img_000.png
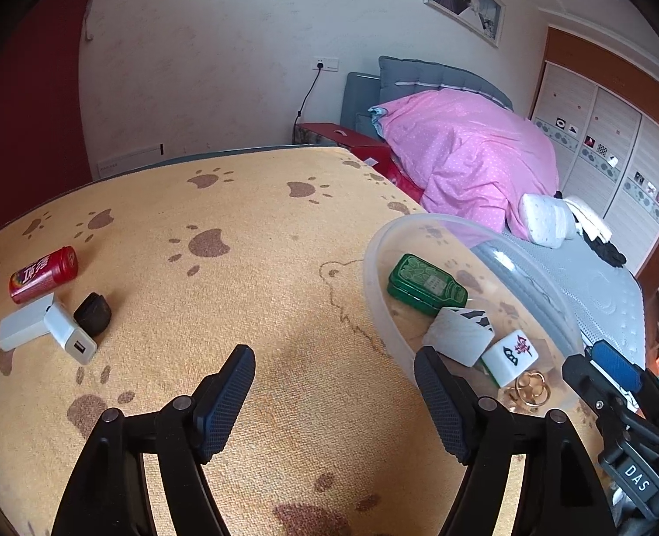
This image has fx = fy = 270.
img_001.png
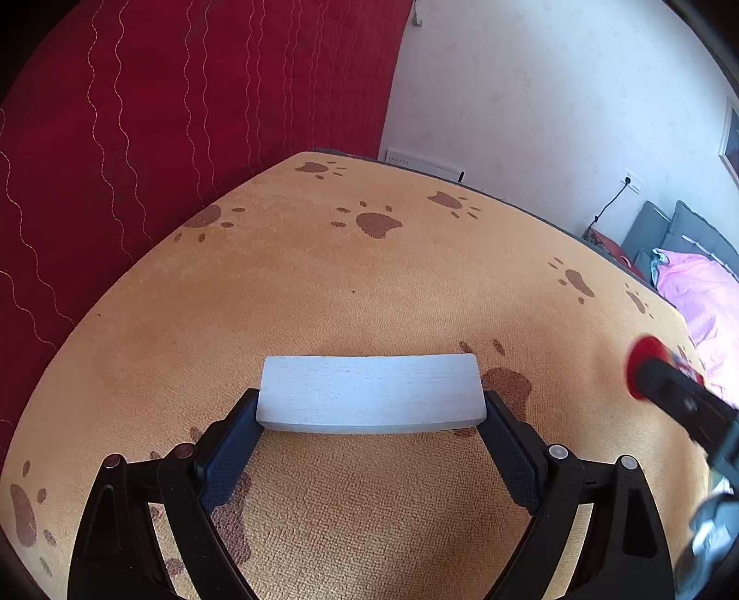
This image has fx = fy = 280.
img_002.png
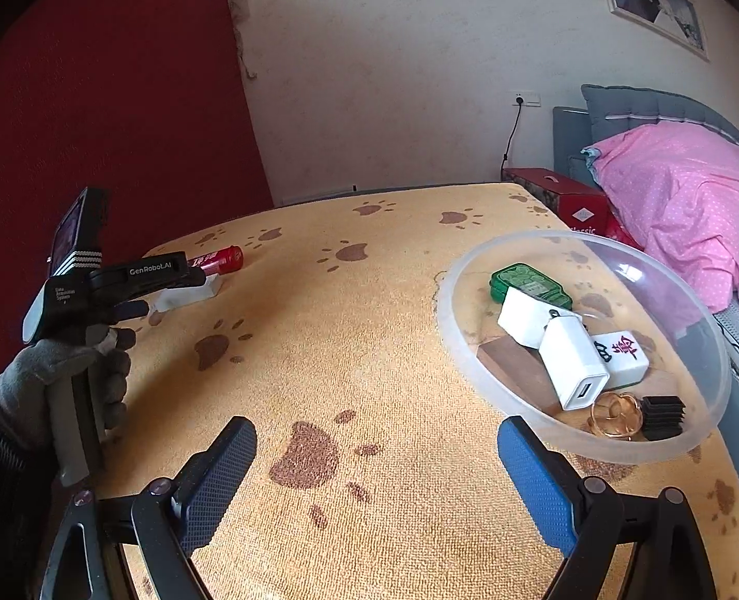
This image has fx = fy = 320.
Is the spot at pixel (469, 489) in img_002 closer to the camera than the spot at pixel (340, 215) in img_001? yes
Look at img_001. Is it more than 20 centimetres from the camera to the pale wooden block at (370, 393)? no
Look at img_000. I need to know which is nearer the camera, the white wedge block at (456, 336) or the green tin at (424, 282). white wedge block
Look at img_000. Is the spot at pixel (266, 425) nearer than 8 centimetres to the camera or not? no
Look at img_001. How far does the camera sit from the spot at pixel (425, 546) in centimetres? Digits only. 8.7
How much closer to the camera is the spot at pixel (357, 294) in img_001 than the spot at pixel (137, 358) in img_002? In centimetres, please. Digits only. 9.1
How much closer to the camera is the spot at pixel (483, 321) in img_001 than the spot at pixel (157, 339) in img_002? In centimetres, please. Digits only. 10.9
